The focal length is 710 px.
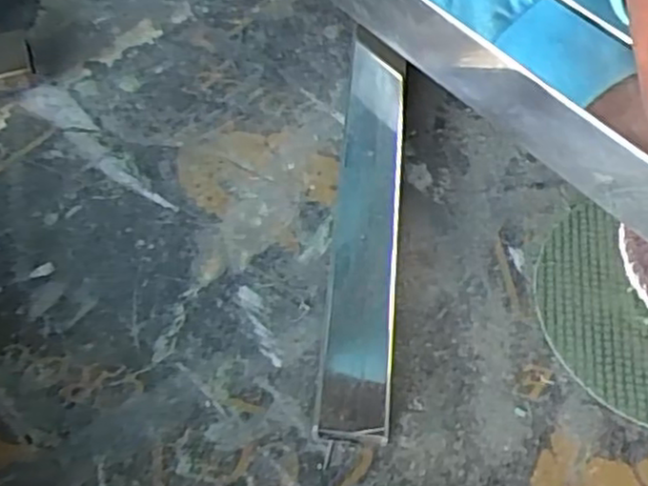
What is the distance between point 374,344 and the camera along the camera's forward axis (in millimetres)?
257

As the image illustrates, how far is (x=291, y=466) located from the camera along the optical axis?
24.9 cm

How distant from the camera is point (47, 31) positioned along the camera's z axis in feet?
1.154

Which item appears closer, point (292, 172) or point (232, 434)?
point (232, 434)

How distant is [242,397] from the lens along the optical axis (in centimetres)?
26.2

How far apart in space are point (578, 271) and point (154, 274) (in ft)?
0.558

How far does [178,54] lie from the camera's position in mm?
346

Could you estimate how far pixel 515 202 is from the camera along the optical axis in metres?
0.303

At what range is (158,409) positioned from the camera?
0.261 m

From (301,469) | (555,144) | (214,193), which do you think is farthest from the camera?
(214,193)

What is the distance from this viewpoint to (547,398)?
0.854ft

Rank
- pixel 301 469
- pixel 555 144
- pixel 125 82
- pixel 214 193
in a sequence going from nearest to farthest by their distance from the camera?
pixel 301 469, pixel 555 144, pixel 214 193, pixel 125 82

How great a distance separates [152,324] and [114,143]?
90 millimetres

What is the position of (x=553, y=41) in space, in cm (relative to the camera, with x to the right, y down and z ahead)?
(9.5, -8.4, 29.3)

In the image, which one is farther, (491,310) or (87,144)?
(87,144)

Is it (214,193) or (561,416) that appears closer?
(561,416)

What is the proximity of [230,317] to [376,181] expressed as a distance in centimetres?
8.0

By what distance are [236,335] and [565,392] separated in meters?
0.125

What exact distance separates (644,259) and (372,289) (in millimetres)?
111

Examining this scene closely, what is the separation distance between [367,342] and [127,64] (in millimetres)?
183

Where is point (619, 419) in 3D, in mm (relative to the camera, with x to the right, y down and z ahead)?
(108, 64, 255)

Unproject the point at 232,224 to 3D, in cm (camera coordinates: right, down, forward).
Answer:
(-3.8, -0.8, 29.8)

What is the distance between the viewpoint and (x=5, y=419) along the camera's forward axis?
0.258m
